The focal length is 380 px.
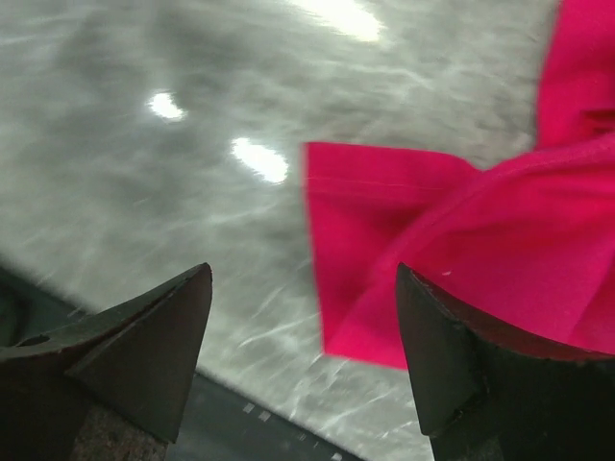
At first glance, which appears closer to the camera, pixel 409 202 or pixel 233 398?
pixel 409 202

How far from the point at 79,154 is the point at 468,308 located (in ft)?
0.66

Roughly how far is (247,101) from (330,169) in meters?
0.05

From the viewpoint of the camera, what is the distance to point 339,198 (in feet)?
0.60

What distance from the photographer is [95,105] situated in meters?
0.19

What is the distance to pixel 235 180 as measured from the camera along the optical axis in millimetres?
190

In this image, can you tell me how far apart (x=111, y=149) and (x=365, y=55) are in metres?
0.14

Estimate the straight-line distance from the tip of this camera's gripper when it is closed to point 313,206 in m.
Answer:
0.05

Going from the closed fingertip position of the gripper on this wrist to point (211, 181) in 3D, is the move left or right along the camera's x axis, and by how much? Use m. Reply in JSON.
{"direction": "left", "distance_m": 0.047}

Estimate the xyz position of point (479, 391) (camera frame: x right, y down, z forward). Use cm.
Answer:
(3.1, 3.1, 7.1)

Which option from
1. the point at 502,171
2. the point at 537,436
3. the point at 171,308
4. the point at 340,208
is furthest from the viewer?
the point at 340,208

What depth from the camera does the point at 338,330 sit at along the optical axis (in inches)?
8.03

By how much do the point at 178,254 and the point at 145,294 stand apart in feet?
0.33

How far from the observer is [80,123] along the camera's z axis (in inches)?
7.57

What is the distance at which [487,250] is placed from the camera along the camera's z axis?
176 mm

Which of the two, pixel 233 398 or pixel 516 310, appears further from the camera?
pixel 233 398

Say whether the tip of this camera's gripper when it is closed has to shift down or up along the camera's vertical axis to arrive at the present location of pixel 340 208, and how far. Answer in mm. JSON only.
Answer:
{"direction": "up", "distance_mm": 28}

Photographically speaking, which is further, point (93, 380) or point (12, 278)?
point (12, 278)

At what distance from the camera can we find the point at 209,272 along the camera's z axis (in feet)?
0.49

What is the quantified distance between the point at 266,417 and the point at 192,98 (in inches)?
7.44

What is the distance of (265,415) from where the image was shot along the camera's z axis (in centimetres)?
23.2

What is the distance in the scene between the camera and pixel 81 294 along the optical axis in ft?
0.74

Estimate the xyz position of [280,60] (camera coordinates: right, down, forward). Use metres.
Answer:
(-0.016, -0.076, 0.170)

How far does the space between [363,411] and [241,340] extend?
83mm

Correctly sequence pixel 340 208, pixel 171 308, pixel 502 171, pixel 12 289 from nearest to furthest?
pixel 171 308 → pixel 502 171 → pixel 340 208 → pixel 12 289

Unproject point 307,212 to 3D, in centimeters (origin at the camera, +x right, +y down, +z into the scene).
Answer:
(-0.4, -0.8, 18.9)

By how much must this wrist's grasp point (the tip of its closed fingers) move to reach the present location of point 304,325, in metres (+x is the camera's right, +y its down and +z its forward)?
(-0.001, 0.035, 0.060)
